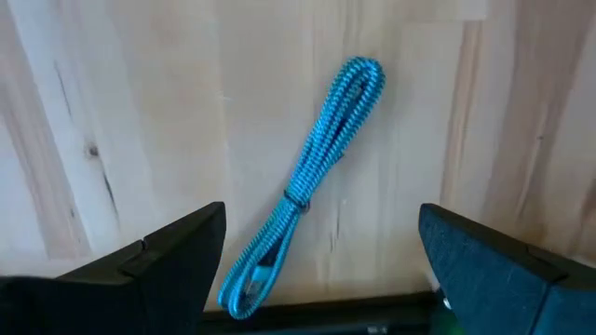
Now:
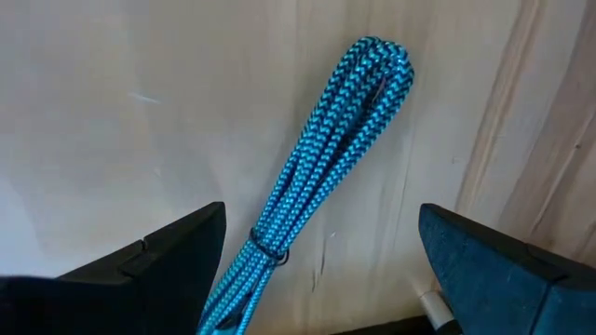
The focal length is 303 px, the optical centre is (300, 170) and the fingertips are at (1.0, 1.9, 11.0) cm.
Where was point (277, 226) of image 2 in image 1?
[301, 181]
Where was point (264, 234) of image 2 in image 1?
[293, 188]
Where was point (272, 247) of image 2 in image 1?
[297, 197]
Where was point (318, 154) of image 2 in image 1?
[324, 134]
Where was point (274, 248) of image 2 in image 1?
[299, 199]
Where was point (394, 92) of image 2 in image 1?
[371, 89]
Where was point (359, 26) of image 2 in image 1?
[351, 47]
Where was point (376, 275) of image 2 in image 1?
[383, 246]
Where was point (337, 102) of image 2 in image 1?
[334, 101]
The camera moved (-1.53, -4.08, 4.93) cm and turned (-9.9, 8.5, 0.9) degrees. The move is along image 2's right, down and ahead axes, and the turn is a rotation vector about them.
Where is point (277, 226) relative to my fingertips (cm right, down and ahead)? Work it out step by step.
Same point in image 1: (301, 181)
Lens distortion: small
Corrected for the turn = (301, 181) rotated by (9.9, -8.5, -0.9) degrees = (255, 128)
Disparity in y = 128 - 226 = -98 px
Pixels from centre = 128 - 170 = -42 px
Depth = (focal length * move down - pixels from centre * move ahead) / disparity = (303 * (-4.08) - (-42) * 4.93) / (-98) = (-1236.24 - (-207.06)) / (-98) = -1029.18 / (-98) = 10.5 cm
Right of the camera = (x - centre x) * depth / focal length = (277 - 300) * 10.5 / 303 = -0.8 cm
Down from the camera = (y - centre y) * depth / focal length = (226 - 170) * 10.5 / 303 = 1.9 cm
Offset = (right, down, depth) - fingertips = (-0.8, 1.9, 10.5) - (1.0, 1.9, 11.0) = (-1.8, 0.0, -0.5) cm
If I closed now, would that point be between the fingertips? yes
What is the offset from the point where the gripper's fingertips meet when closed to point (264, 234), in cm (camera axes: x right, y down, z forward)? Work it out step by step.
Same point in image 1: (293, 188)
Lens distortion: small
Corrected for the turn = (293, 188) rotated by (9.9, -8.5, -0.9) degrees = (247, 136)
Disparity in y = 136 - 234 = -98 px
Pixels from centre = 136 - 170 = -34 px
Depth = (focal length * move down - pixels from centre * move ahead) / disparity = (303 * (-4.08) - (-34) * 4.93) / (-98) = (-1236.24 - (-167.62)) / (-98) = -1068.62 / (-98) = 10.9 cm
Right of the camera = (x - centre x) * depth / focal length = (264 - 300) * 10.9 / 303 = -1.3 cm
Down from the camera = (y - centre y) * depth / focal length = (234 - 170) * 10.9 / 303 = 2.3 cm
Offset = (right, down, depth) - fingertips = (-1.3, 2.3, 10.9) - (1.0, 1.9, 11.0) = (-2.3, 0.4, -0.1) cm
If I closed now, would that point be between the fingertips? maybe
